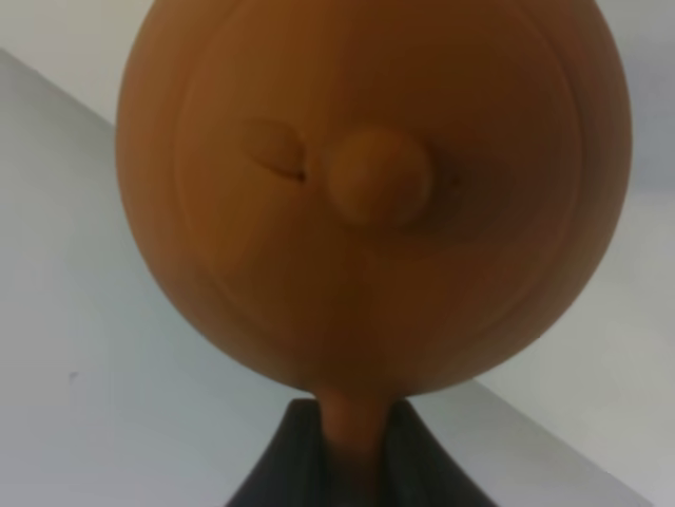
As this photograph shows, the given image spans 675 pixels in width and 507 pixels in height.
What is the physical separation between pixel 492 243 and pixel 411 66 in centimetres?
2.8

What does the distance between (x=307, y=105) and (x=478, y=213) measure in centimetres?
2.8

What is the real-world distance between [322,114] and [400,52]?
13 millimetres

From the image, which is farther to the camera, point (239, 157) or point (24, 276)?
point (24, 276)

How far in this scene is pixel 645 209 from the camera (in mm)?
214

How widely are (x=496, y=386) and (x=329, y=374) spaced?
32.3 cm

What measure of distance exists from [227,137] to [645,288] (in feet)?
0.695

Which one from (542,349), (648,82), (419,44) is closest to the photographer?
(419,44)

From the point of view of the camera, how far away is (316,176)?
0.087 metres

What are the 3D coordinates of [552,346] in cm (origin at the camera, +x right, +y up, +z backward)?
(10.9, -4.9, -32.7)

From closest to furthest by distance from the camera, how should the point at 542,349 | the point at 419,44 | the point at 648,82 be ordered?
the point at 419,44 < the point at 648,82 < the point at 542,349

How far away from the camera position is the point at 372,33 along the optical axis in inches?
3.27

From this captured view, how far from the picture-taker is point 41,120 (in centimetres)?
36.2

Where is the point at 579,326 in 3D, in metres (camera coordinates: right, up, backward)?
(0.112, -0.035, -0.298)

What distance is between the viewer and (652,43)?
0.546ft

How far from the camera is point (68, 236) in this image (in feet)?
1.188

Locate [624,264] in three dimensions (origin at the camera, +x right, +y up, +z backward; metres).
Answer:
(0.109, -0.005, -0.244)

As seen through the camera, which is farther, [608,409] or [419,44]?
[608,409]

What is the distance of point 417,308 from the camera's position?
9.3cm

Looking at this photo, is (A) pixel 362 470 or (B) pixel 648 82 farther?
(B) pixel 648 82

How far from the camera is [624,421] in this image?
348 mm

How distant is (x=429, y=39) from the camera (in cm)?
8.4
